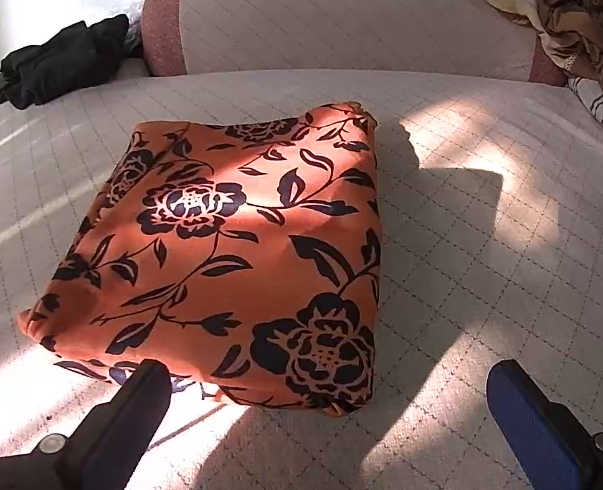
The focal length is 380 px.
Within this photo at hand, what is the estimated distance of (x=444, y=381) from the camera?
249 mm

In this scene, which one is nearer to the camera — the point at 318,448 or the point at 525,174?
the point at 318,448

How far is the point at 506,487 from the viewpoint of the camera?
192mm

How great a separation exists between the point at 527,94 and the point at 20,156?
898 mm

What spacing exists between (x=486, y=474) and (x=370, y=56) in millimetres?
670

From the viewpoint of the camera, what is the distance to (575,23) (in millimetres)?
492

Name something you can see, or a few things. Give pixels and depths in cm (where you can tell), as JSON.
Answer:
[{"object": "quilted couch seat", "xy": [506, 307], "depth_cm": 29.0}, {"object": "folded orange floral garment", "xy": [231, 258]}]

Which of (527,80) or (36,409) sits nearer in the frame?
(36,409)

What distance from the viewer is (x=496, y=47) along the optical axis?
0.604 m

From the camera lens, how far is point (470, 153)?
451mm

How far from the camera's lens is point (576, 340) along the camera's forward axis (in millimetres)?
265

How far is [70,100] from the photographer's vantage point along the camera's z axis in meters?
0.584

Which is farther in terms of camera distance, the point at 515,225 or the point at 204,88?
the point at 204,88

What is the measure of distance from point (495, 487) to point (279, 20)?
73.0 cm

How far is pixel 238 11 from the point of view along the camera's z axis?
606mm

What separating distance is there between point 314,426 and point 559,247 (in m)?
0.310

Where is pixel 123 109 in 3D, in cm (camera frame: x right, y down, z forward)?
(-28.7, -21.5, 53.7)

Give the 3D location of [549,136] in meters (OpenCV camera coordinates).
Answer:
(0.387, -0.174, 0.495)
